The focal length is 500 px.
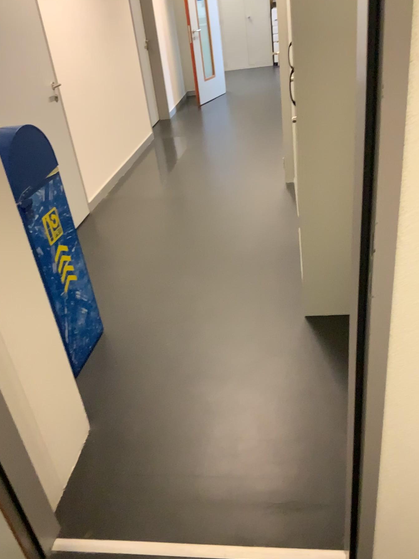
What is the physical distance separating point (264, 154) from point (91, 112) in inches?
67.9

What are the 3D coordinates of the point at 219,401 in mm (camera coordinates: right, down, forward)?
(42, 498, 2040)

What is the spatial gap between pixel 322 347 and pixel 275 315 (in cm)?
34

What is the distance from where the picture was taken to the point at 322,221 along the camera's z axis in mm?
2229

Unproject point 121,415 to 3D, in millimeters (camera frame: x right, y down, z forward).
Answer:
(-357, 551, 2030)

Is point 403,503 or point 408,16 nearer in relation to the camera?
point 408,16

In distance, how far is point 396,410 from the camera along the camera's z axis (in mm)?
1019

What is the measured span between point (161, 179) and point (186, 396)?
9.63 feet

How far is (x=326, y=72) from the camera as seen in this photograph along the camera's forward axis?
191 cm

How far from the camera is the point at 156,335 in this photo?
8.20ft

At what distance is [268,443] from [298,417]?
17 centimetres

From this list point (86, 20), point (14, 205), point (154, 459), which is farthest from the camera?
point (86, 20)

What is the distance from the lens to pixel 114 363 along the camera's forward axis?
2.34 m

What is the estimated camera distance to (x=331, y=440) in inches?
70.2

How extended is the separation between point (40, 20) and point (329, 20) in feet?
7.62

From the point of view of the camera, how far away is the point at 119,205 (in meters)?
4.21

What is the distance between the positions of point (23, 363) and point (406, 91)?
129cm

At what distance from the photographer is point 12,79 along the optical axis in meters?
3.03

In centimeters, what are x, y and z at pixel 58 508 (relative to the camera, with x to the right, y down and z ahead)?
(-50, 76, 167)

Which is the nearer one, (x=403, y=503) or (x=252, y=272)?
(x=403, y=503)

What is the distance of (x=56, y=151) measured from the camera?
3.63 m

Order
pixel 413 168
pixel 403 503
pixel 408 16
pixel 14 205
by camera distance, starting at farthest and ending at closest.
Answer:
pixel 14 205, pixel 403 503, pixel 413 168, pixel 408 16

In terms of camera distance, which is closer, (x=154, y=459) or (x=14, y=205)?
(x=14, y=205)
